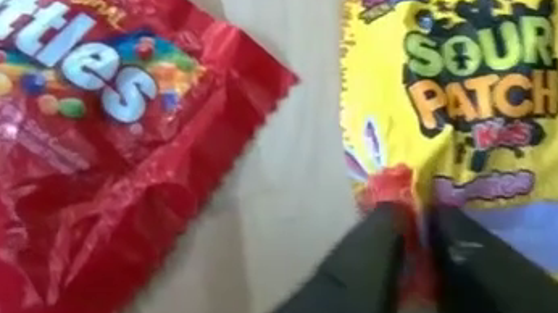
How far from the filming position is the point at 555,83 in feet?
0.303

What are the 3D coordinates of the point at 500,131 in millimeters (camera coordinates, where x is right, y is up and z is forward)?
(41, 5, 92)

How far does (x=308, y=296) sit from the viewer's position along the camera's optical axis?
0.223ft

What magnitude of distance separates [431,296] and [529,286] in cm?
2.5

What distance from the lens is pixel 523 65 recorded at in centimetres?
9.2

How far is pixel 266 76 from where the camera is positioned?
0.096 meters

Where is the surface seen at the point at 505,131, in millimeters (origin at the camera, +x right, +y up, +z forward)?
(42, 5, 92)

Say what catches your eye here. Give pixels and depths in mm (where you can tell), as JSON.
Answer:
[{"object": "red packet", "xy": [29, 104]}, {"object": "yellow packet", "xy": [512, 104], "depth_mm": 92}]

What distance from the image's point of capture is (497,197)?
0.302 ft

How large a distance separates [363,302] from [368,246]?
0.017 metres

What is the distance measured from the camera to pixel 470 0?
9.5cm

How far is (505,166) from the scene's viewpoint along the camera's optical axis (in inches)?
3.63

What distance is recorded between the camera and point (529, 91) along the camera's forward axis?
92 mm
